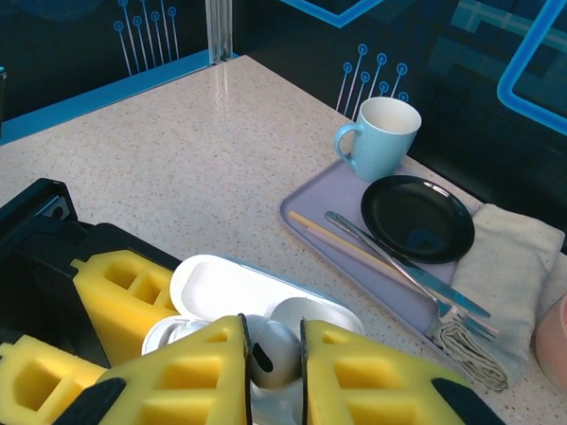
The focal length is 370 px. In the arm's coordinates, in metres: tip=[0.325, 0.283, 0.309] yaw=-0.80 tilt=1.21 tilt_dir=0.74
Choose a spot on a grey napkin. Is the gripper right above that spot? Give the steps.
Grey napkin: at (502, 274)
Going straight down, the gripper lands at: (276, 339)
Offset right in the picture ≈ 0.293 m
Offset up in the picture ≈ 0.197 m
Picture right, in the arm's axes = (cos(yaw), sin(yaw)) = (cos(-0.80), sin(-0.80)) = (0.697, -0.717)
Picture up, in the arm's axes = (-sin(yaw), cos(yaw)) = (0.717, 0.697)
Move = offset right × picture right + offset up × picture up = 0.293 × (0.697, -0.717) + 0.197 × (0.717, 0.697) = (0.345, -0.073) m
New position = tip + move = (0.325, 0.283) + (0.345, -0.073) = (0.670, 0.210) m
Distance to move = √(0.345² + (-0.073)²) = 0.353 m
Lined up (within 0.02 m)? 0.353 ≥ 0.02, so no
